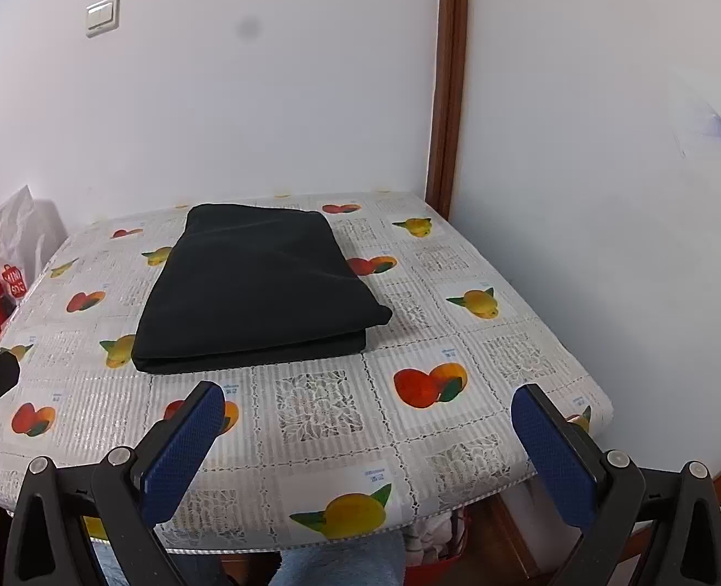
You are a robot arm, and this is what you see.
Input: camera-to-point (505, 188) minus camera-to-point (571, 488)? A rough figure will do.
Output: 52 cm
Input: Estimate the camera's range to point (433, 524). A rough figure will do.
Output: 50 cm
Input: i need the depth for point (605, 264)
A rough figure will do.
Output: 39 cm
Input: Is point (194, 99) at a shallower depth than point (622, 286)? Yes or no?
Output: no
